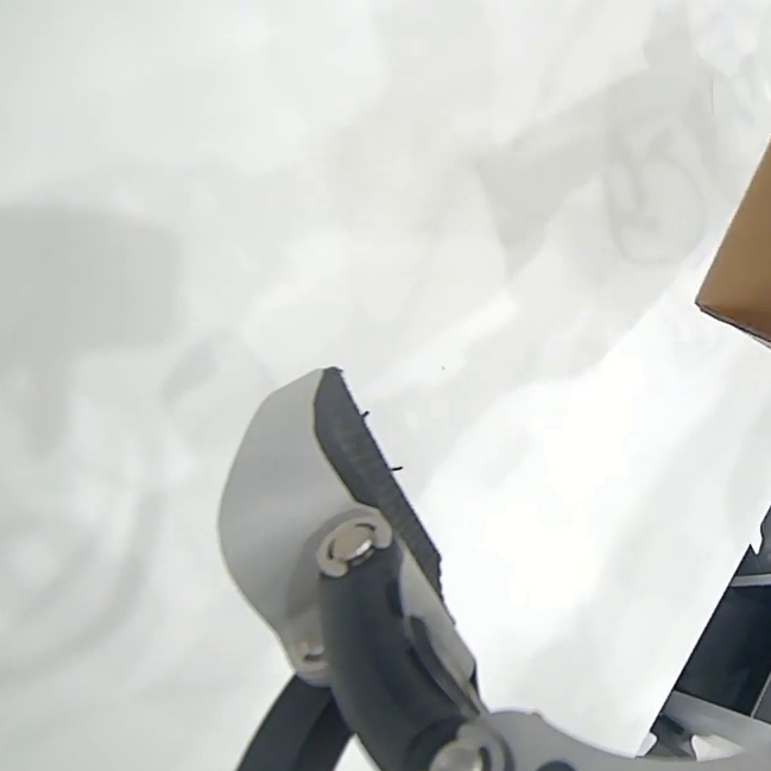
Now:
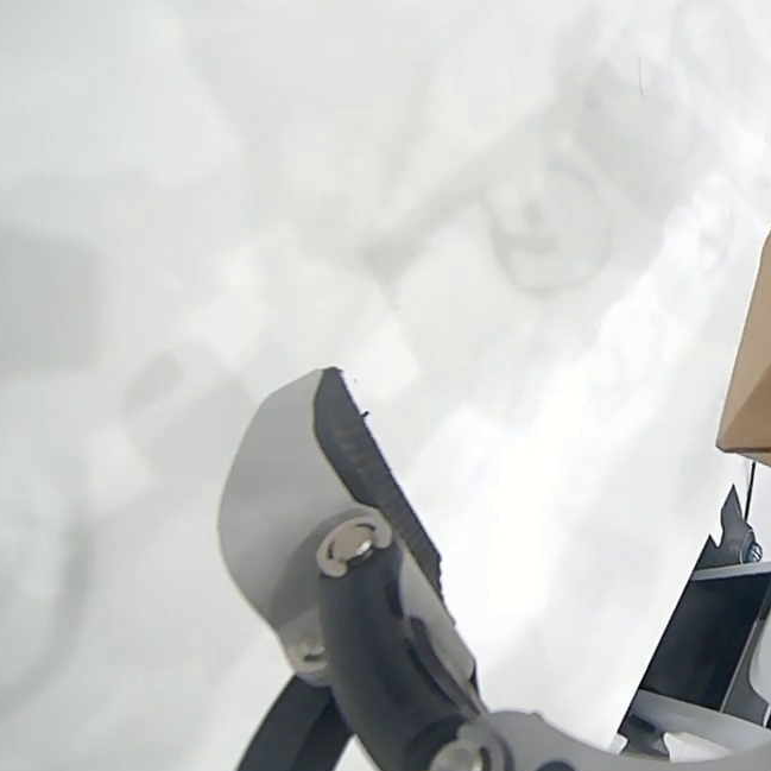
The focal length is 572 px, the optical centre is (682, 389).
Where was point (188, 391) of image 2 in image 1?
[278, 357]
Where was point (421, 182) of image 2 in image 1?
[498, 174]
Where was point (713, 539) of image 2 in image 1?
[753, 548]
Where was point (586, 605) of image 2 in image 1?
[626, 595]
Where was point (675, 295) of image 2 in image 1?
hidden
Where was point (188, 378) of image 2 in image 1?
[279, 345]
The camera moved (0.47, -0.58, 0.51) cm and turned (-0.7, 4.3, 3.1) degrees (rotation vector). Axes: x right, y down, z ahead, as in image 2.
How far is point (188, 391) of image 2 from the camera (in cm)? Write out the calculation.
Same point in image 1: (278, 357)
Lens distortion: too large to triangulate
Depth by eye: about 16.6 cm
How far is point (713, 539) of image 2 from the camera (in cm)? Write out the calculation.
Same point in image 1: (753, 548)
Lens distortion: small
Corrected for the turn = (753, 548) rotated by (0.7, -4.3, -3.1) degrees = (718, 537)
Shift in x = 718 - 713 = 5 px, too small to triangulate
Depth by eye: about 91.3 cm
